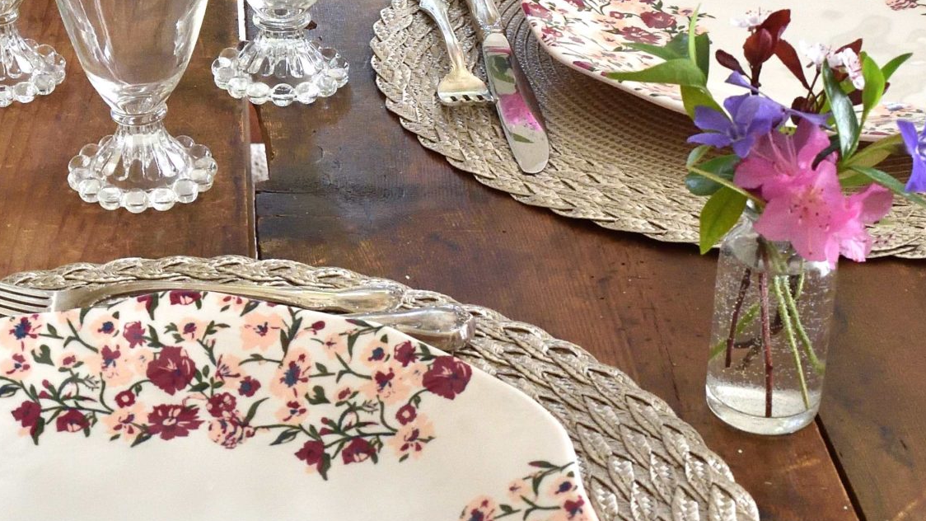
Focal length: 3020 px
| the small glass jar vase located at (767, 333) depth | 106.9 cm |
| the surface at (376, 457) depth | 101.6 cm |
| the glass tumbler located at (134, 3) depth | 116.1 cm |
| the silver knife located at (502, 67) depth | 132.8 cm |
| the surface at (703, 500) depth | 102.7 cm |
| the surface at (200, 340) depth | 106.4 cm |
